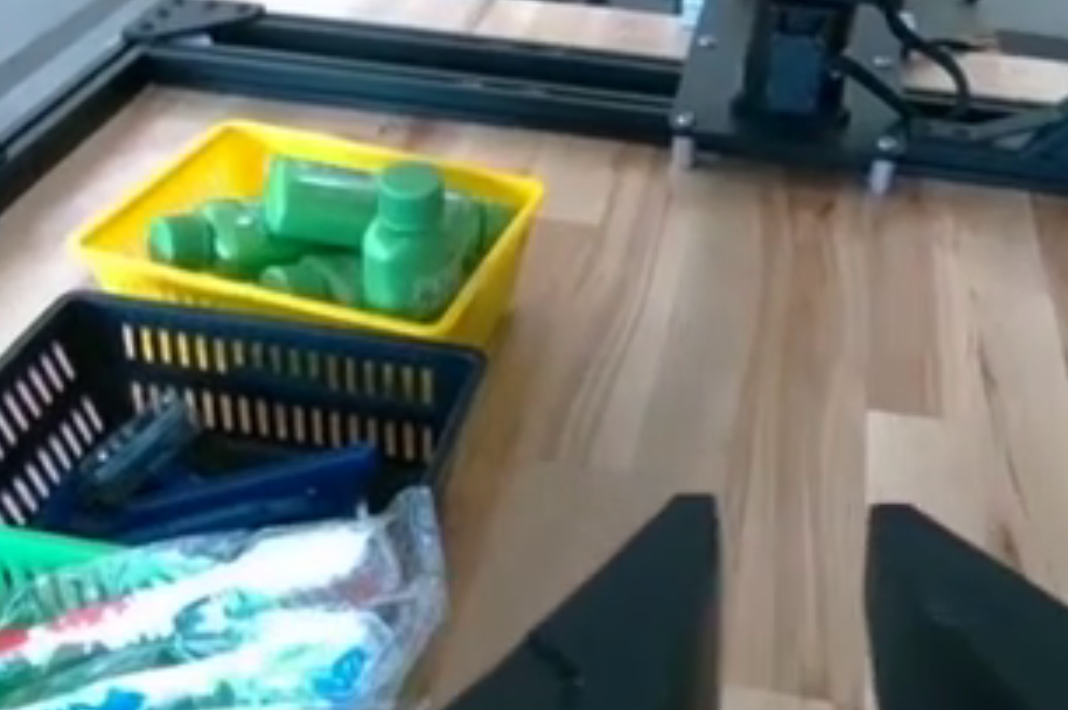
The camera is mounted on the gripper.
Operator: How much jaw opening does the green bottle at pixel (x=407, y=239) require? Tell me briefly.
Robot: Close to 0.030 metres.
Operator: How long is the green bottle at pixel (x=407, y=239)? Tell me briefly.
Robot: Best guess, 0.053 metres.
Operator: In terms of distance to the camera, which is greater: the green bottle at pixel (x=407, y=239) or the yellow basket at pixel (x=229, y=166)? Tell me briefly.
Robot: The more distant is the yellow basket.
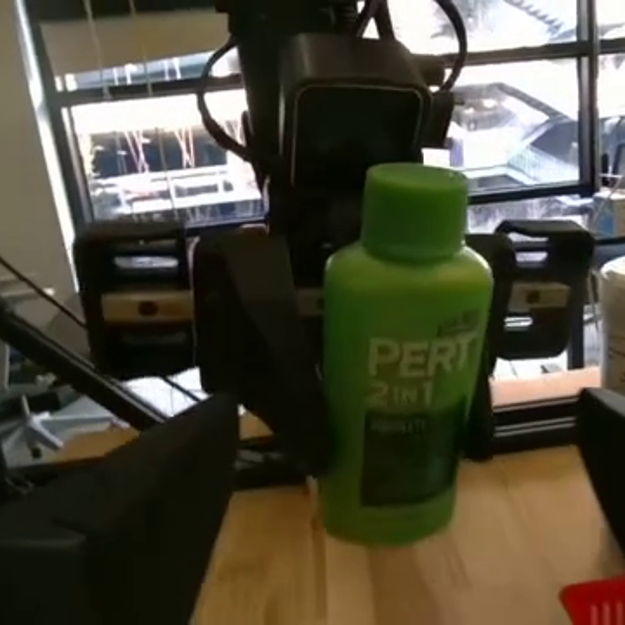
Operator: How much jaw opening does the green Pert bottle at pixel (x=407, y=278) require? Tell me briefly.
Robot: Close to 0.036 metres.
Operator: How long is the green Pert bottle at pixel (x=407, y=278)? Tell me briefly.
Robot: Best guess, 0.091 metres.
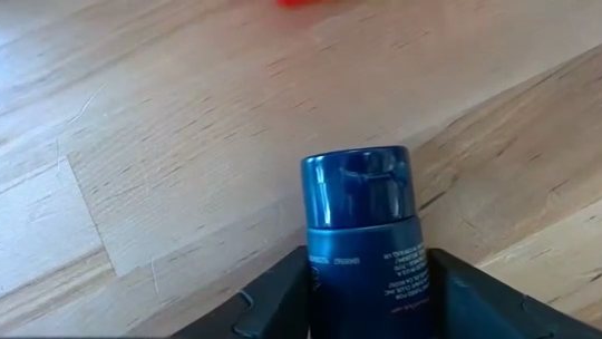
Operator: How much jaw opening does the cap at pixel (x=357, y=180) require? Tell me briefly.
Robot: Close to 0.018 metres.
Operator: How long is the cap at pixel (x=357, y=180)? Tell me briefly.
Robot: Best guess, 0.028 metres.
